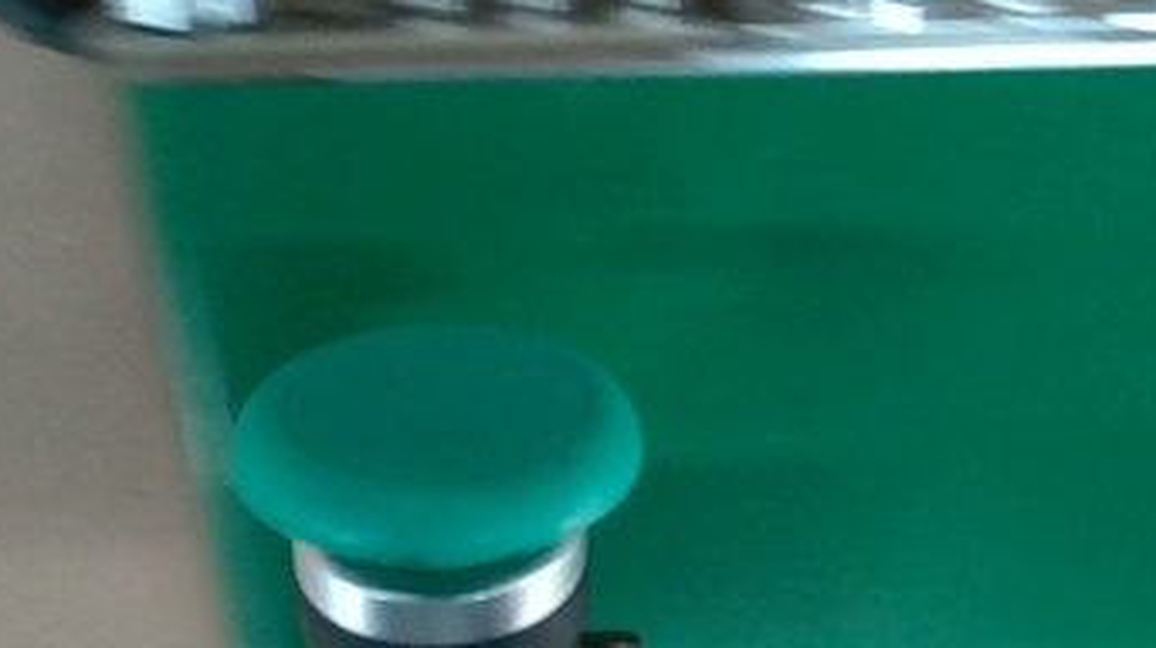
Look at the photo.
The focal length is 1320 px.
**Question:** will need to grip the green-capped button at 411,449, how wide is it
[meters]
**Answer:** Approx. 0.041 m

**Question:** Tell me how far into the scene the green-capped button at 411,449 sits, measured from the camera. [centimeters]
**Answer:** Approx. 13.0 cm

